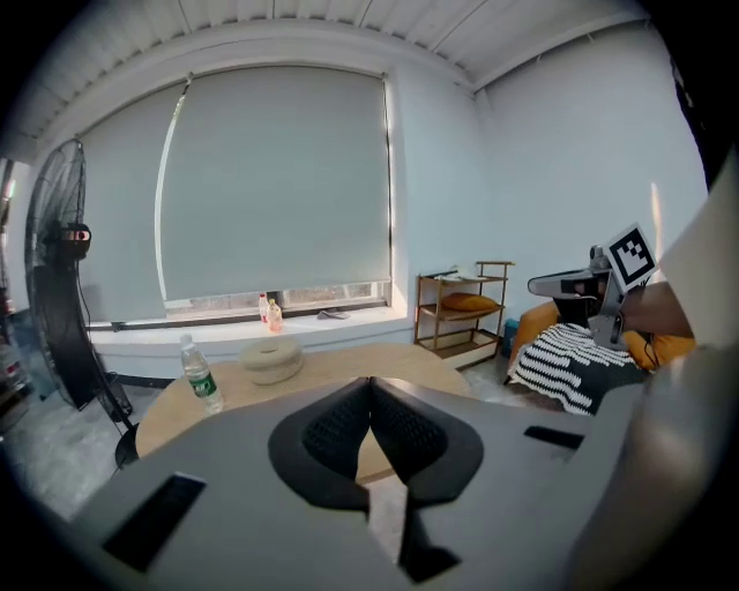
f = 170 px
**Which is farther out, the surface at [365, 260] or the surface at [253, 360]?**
the surface at [365, 260]

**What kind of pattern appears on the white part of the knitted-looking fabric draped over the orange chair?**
Wavy black and white stripes

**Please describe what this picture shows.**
The picture shows a room seen from behind a gripper, with a wooden table holding a bottle and a pale container, a window with lowered blinds, a standing fan on the left, and a small shelf and an orange seat on the right.

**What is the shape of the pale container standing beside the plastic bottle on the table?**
The container is rounded and low, with a wide lid-like top.

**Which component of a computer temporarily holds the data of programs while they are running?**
Random-access memory (RAM)

